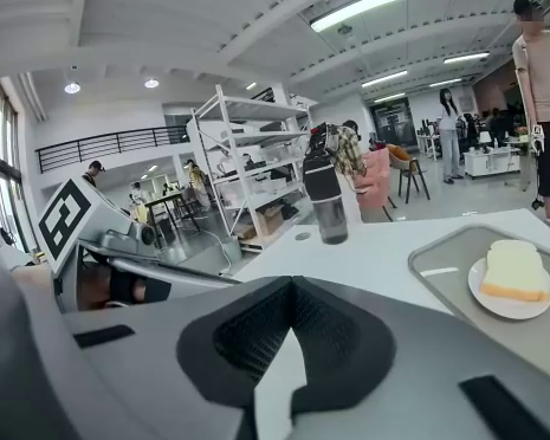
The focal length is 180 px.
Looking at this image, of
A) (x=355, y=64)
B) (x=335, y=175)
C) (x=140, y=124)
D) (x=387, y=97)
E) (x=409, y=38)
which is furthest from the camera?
(x=140, y=124)

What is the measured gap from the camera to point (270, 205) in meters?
2.45

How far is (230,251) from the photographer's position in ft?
7.31

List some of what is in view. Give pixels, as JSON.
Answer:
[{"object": "bread", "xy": [515, 271]}]

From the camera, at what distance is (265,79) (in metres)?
2.81

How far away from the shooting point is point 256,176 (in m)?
2.00

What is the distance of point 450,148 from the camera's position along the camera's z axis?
2.10 metres

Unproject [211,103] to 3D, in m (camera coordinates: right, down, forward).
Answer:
(-0.779, -1.320, 1.765)

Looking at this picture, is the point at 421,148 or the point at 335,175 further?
the point at 421,148

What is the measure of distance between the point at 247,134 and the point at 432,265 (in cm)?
206.6

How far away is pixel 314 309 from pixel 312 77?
457.4 centimetres

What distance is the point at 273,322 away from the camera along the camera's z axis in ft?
0.33

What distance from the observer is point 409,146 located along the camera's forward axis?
13.517 feet

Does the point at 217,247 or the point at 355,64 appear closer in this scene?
the point at 217,247

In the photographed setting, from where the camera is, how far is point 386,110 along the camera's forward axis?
4.05m

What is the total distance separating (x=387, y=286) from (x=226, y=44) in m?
3.25

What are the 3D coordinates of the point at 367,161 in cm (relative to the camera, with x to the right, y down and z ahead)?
(132.2, -81.4, 225.7)

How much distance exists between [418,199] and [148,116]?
30.248 feet
